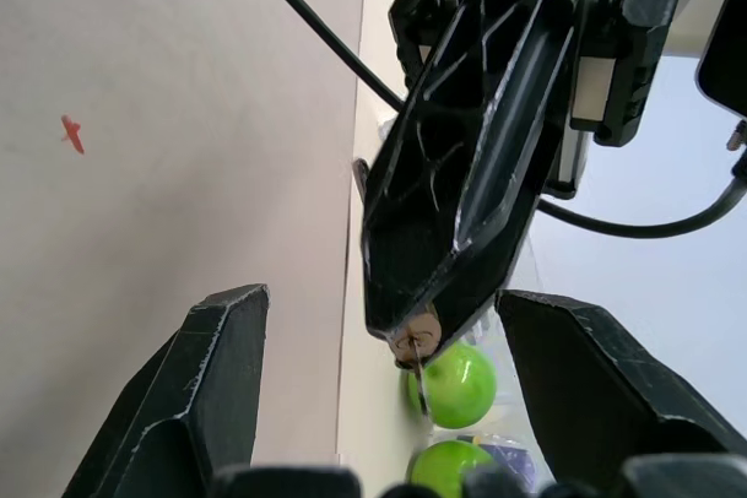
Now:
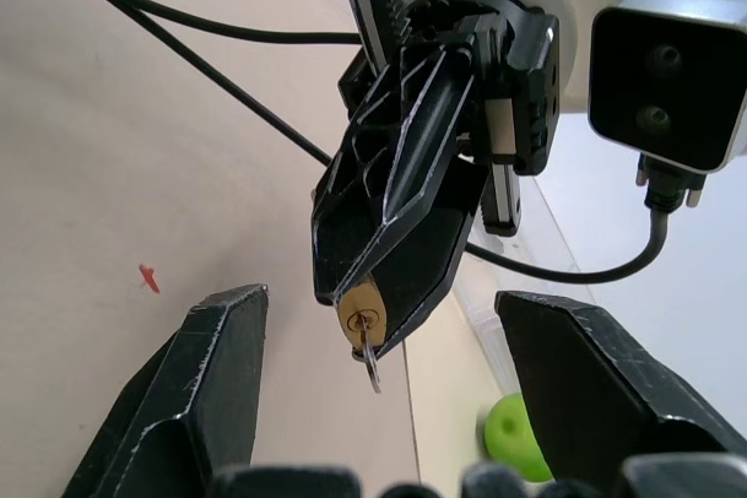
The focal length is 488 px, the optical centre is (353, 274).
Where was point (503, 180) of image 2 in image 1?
moved
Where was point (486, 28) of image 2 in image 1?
out of view
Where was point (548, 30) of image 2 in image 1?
out of view
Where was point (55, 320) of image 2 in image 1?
out of view
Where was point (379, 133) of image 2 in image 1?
moved
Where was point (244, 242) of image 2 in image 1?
[195, 127]
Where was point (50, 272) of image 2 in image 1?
out of view
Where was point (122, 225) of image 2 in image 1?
[46, 68]
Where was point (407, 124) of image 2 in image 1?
moved
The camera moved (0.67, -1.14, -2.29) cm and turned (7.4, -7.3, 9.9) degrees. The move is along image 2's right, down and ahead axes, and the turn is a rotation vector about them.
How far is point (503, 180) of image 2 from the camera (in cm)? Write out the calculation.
In image 1: it moved, so can't triangulate
Depth ~ 15.1 cm
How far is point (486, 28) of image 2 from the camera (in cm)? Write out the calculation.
In image 1: out of view, so can't triangulate
Depth ~ 12.1 cm
